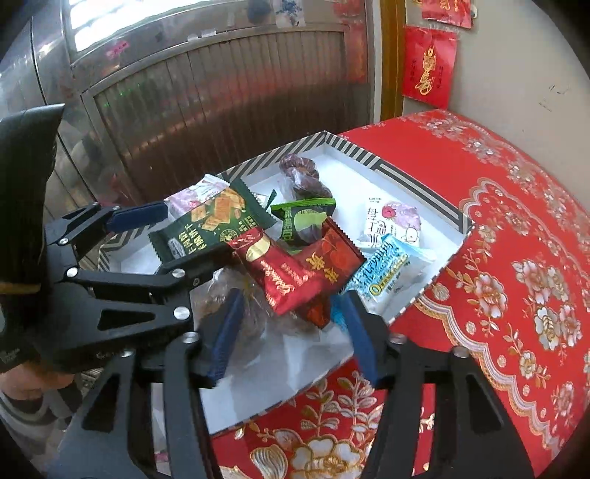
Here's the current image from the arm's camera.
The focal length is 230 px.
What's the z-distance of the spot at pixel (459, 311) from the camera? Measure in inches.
5.8
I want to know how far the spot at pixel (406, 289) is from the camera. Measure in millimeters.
160
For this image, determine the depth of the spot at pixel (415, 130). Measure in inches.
13.9
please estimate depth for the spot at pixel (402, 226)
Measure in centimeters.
18.2
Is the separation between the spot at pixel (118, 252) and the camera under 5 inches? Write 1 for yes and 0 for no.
0
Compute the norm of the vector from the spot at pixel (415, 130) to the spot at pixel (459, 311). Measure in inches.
14.0
